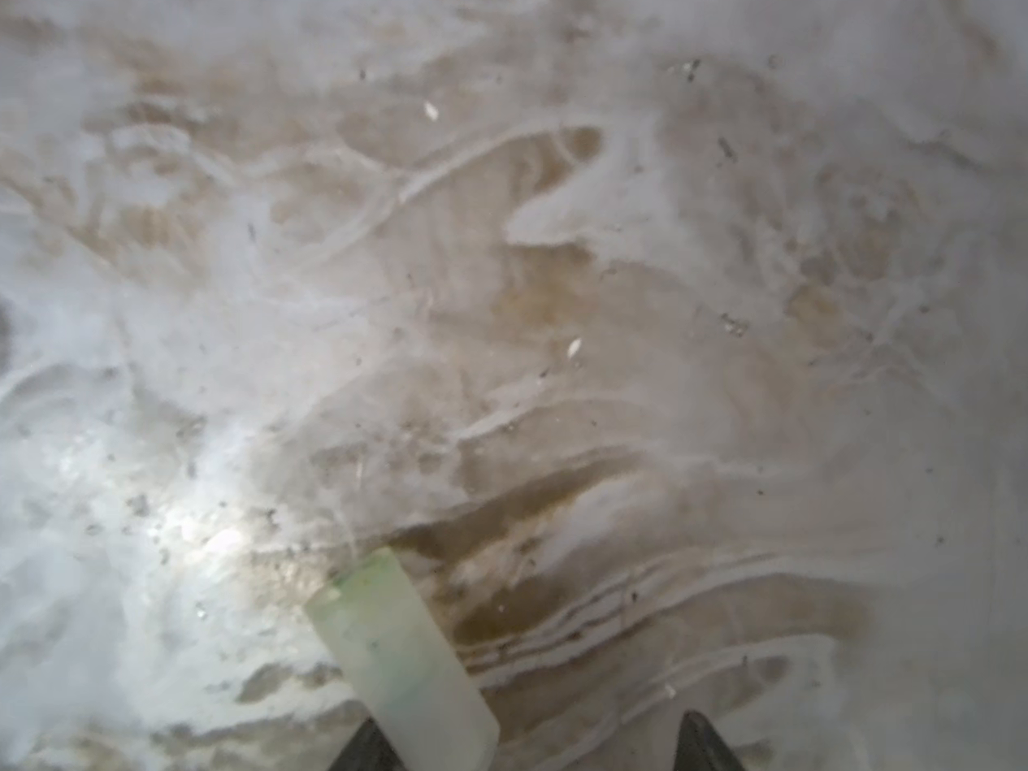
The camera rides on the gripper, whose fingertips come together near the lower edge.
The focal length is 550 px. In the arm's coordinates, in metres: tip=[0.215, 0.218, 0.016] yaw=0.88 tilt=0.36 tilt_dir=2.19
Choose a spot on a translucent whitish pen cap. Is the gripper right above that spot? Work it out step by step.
Translucent whitish pen cap: at (404, 671)
Where the gripper would land: (537, 727)
Error right in the image ≈ -0.023 m
Error up in the image ≈ 0.012 m
Image right, in the arm's axes = (cos(yaw), sin(yaw)) = (cos(0.88), sin(0.88)) = (0.637, 0.771)
Image up, in the arm's axes = (-sin(yaw), cos(yaw)) = (-0.771, 0.637)
Move = error right * image right + error up * image up = -0.023 * (0.637, 0.771) + 0.012 * (-0.771, 0.637) = (-0.024, -0.010) m
Target = tip + move = (0.215, 0.218) + (-0.024, -0.010) = (0.191, 0.208) m
Length of the move = sqrt((-0.024)^2 + (-0.010)^2) = 0.026 m
Lined up (within 0.02 m)? 0.026 >= 0.02, so no
